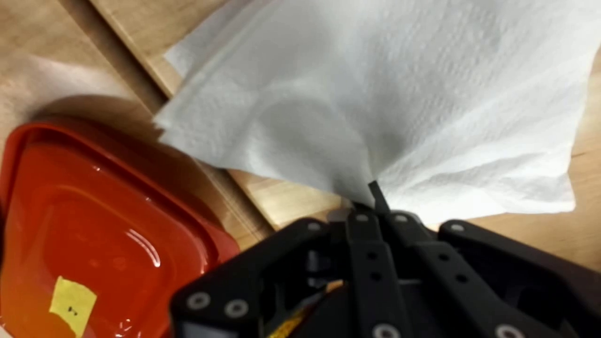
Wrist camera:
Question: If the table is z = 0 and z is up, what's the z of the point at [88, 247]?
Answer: It's 2.5 centimetres up.

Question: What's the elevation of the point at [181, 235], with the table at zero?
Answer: It's 3.2 centimetres up.

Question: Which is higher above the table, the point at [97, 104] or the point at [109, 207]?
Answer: It's the point at [109, 207].

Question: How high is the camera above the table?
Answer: The camera is at 12.9 centimetres.

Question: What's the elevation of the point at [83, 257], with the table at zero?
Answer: It's 2.5 centimetres up.

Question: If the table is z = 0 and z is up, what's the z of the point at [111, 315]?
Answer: Its height is 3.4 centimetres.

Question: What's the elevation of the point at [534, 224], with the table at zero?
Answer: Its height is 0.0 centimetres.

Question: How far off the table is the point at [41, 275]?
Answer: It's 2.1 centimetres up.

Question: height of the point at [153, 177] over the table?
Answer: Its height is 2.1 centimetres.

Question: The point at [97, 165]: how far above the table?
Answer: Its height is 2.0 centimetres.

